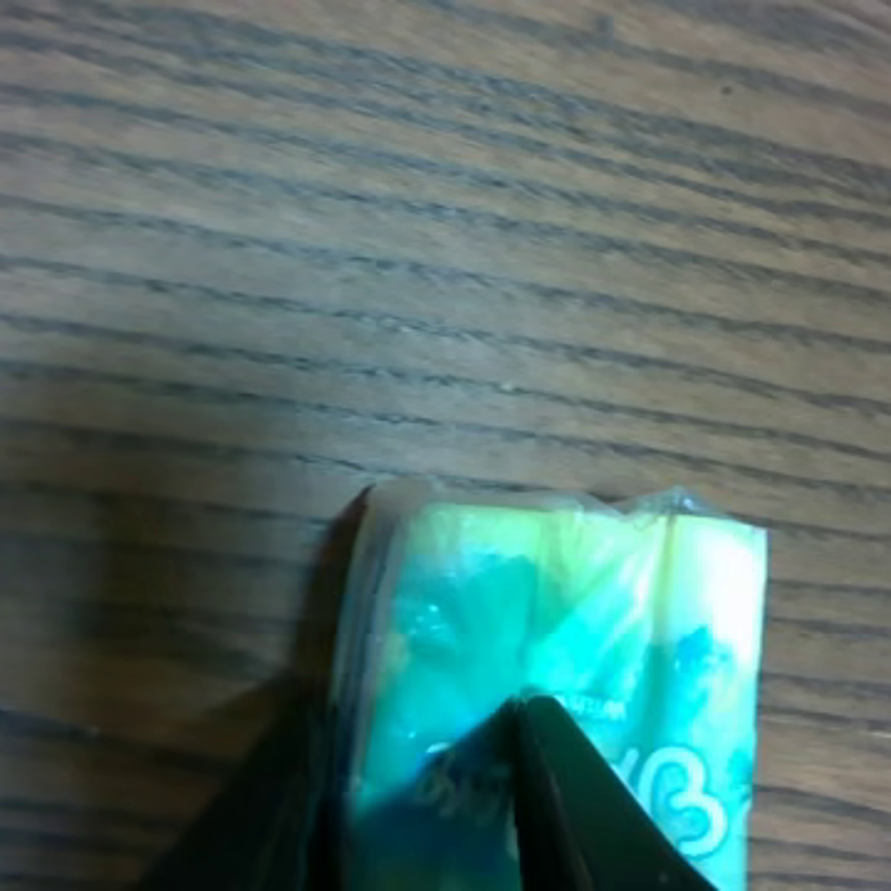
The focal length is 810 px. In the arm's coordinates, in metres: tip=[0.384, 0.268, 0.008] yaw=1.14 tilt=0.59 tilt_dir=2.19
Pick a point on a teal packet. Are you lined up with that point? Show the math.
Teal packet: at (572, 597)
Going straight down, the gripper lands at: (446, 736)
Gap right in the image: about 0.012 m
Gap up in the image: about 0.018 m
Image right, in the arm's axes = (cos(yaw), sin(yaw)) = (cos(1.14), sin(1.14)) = (0.418, 0.909)
Image up, in the arm's axes = (-sin(yaw), cos(yaw)) = (-0.909, 0.418)
Move = gap right * image right + gap up * image up = 0.012 * (0.418, 0.909) + 0.018 * (-0.909, 0.418) = (-0.011, 0.018) m
Goal = tip + move = (0.384, 0.268) + (-0.011, 0.018) = (0.373, 0.286) m
Length of the move = sqrt((-0.011)^2 + 0.018^2) = 0.021 m
Lined up (within 0.02 m)? 0.021 >= 0.02, so no
